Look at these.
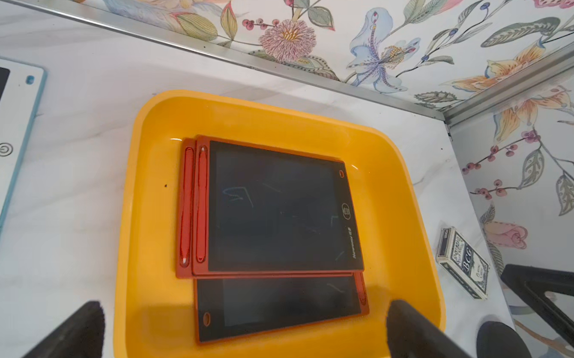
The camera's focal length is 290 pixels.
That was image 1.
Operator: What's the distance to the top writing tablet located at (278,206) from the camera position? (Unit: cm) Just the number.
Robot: 34.8
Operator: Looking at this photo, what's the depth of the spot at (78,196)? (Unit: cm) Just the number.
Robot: 25.5
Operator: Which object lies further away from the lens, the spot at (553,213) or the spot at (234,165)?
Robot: spot at (553,213)
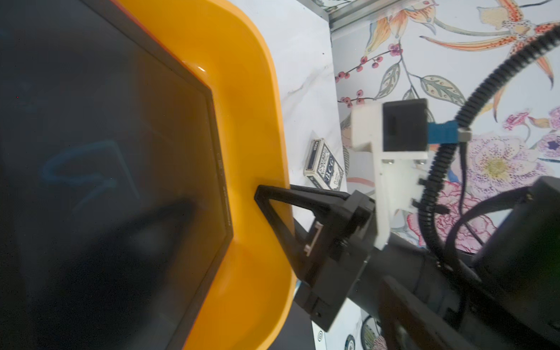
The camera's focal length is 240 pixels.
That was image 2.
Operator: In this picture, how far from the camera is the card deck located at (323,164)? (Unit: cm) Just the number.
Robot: 38.4
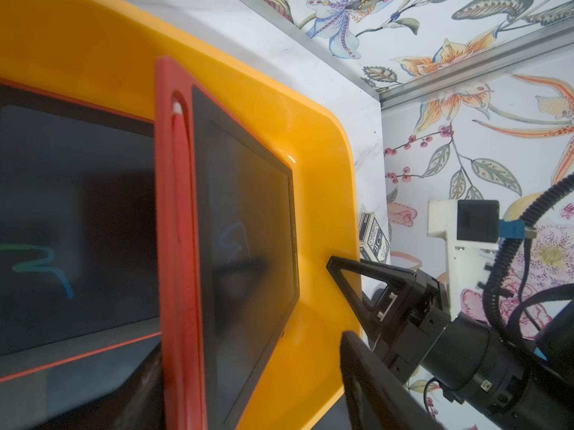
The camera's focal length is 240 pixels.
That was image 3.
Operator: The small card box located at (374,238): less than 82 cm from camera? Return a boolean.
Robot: True
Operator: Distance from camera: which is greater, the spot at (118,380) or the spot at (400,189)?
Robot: spot at (400,189)
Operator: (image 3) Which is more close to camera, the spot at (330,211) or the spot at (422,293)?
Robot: spot at (422,293)
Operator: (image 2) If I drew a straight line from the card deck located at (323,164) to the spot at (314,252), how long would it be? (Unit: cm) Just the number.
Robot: 22.2
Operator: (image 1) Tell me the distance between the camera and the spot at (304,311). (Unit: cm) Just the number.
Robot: 34.1
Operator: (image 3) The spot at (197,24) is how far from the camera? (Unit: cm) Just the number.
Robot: 21.1
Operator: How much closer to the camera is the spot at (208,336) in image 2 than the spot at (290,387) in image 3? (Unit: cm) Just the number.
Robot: 3.1
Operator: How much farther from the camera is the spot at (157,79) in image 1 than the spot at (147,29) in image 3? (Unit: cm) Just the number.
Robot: 22.7
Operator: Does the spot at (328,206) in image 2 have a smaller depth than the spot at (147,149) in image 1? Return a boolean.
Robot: True
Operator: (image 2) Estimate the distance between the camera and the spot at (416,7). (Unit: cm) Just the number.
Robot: 45.5
